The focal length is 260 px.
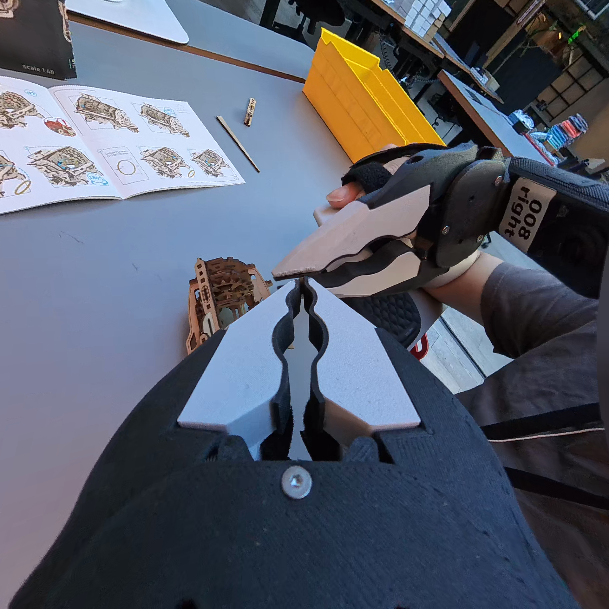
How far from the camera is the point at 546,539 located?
0.214 m

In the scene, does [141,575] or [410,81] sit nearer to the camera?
[141,575]

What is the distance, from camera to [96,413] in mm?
175

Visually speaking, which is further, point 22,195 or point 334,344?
point 22,195

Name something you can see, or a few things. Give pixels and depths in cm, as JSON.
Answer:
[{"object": "yellow bin", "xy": [362, 98], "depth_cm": 46.7}, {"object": "wooden gear model", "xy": [224, 293], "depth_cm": 20.1}, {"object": "open instruction booklet", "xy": [115, 148], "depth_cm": 26.3}, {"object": "wooden stick", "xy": [238, 144], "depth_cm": 37.0}]

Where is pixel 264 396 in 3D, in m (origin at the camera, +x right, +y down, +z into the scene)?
(-0.011, 0.026, 0.071)

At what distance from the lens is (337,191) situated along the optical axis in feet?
0.573

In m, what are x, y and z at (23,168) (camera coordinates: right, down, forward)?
(-0.232, -0.112, 0.212)

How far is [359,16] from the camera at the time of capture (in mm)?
2274

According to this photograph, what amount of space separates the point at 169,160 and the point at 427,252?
295 millimetres

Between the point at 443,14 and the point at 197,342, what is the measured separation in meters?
3.946

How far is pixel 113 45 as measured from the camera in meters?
0.330

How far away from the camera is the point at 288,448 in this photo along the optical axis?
22.7cm

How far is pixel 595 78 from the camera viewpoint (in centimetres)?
489.5

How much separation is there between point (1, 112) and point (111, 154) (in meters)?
0.078

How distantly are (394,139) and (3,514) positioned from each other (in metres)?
0.606

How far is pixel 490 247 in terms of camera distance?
310.9 cm
